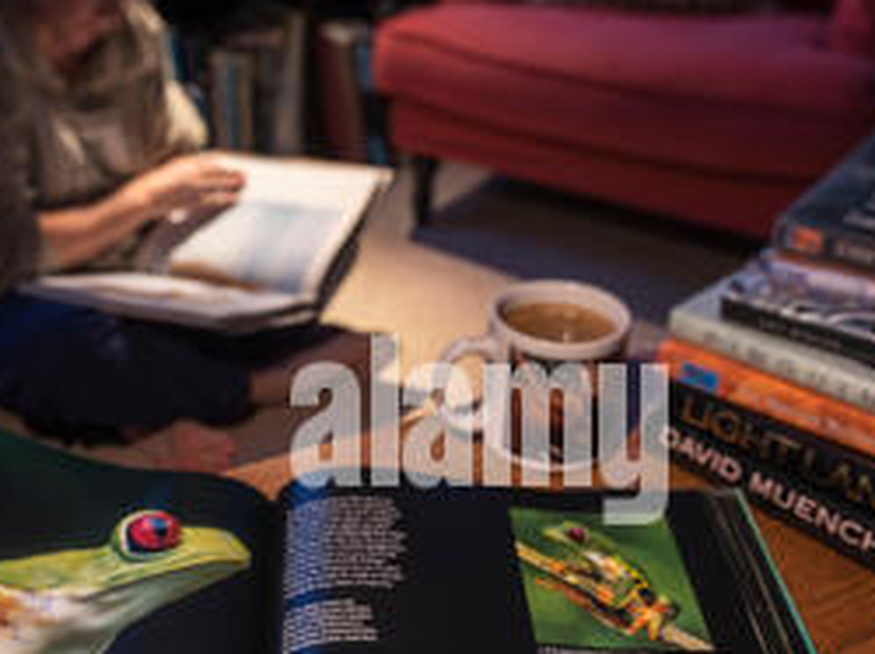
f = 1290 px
### Would you say the white teacup at column 544, row 354 sits under 10 in away from the camera?
Nope

### What depth does the camera see the sofa cushion at column 642, row 82 at? No need to be exact.
~62 in

### how far apart the sofa cushion at column 642, row 82 and the white teacup at column 544, row 354
No need to be exact.
~38 in

### Tell me if point column 565, row 372 is nearer to the camera than 20 in.
Nope

### What is the direct line distance between point column 271, row 568 and point column 15, row 264? No need to be exact.
~28 in

### Point column 603, row 148 or point column 15, row 264: which one is nearer the camera?
Point column 15, row 264

### Report the point-to-point distance between point column 565, row 372 and point column 603, row 148. No need to be exact.
~40 in

